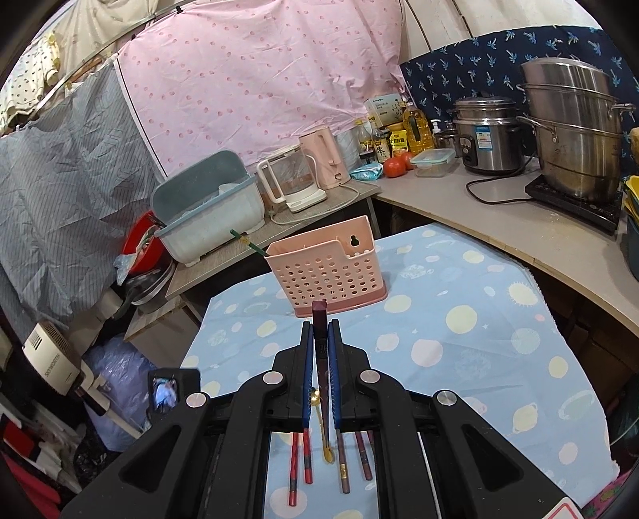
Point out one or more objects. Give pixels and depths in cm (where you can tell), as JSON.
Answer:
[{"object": "white-blue dish tub", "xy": [207, 215], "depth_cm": 73.4}, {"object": "green chopstick", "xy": [248, 243]}, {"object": "fan", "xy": [52, 359]}, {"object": "dark maroon chopstick", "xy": [320, 323], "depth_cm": 11.5}, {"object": "rice cooker", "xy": [485, 133], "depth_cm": 54.6}]

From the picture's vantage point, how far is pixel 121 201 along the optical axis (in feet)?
2.63

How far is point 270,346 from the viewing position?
44.3 centimetres

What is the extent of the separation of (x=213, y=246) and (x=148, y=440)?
33.30 inches

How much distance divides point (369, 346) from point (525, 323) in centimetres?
25.5

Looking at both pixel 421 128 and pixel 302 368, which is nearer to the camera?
pixel 302 368

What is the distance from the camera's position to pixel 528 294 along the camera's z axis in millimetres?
314

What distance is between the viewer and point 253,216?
812 mm

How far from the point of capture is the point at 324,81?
0.90 meters

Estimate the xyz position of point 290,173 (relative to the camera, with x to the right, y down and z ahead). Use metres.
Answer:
(-0.136, -0.418, 1.027)

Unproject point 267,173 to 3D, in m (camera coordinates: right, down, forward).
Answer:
(-0.194, -0.342, 0.827)

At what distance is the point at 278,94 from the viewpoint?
86.0 centimetres

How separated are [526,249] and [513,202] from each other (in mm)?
215

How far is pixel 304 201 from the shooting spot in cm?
83.5

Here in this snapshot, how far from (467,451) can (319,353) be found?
88mm

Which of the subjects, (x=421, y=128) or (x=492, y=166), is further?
(x=421, y=128)

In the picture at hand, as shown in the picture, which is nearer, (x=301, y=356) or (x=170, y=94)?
(x=301, y=356)

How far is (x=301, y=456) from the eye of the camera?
9.79 inches
